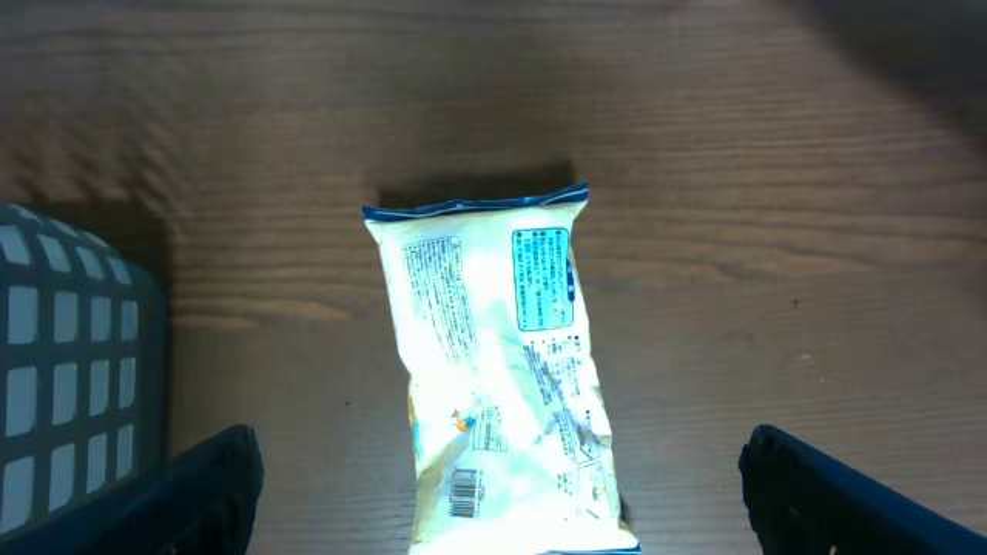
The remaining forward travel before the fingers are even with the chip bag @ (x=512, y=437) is 13.8 centimetres.
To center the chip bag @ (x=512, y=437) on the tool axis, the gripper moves 0.9 centimetres to the right and 12.7 centimetres down.
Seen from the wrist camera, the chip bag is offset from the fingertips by 0.9 centimetres to the right.
